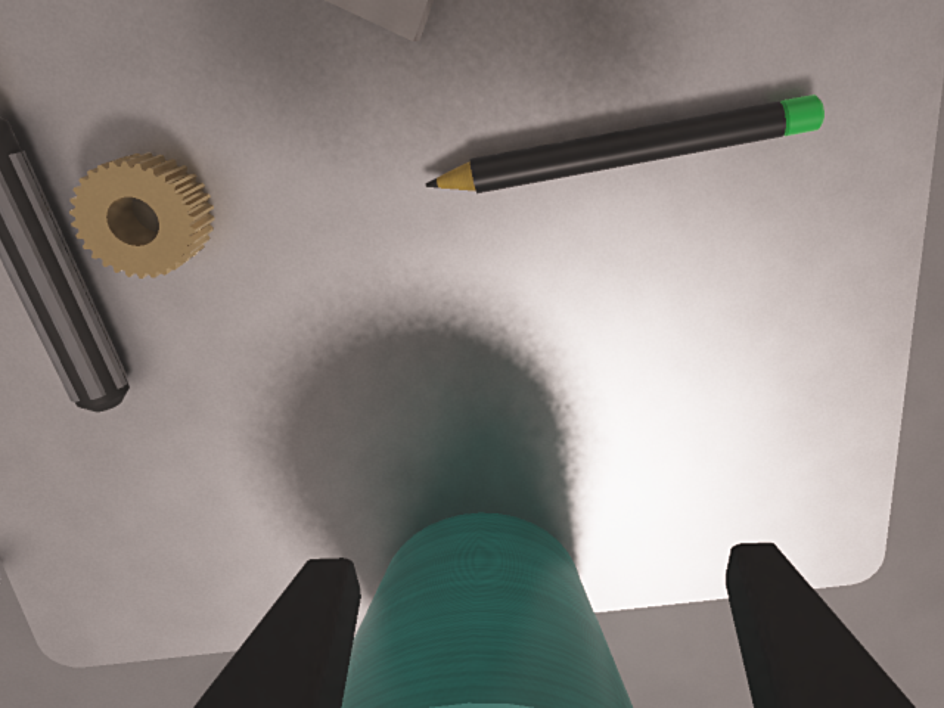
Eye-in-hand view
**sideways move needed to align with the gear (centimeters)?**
left by 9.9 cm

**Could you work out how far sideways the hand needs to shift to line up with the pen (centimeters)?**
right by 2.5 cm

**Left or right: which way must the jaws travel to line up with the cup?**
left

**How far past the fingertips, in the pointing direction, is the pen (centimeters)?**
10.0 cm

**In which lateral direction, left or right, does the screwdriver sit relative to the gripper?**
left

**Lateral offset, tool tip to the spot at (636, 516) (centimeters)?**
right by 2.9 cm

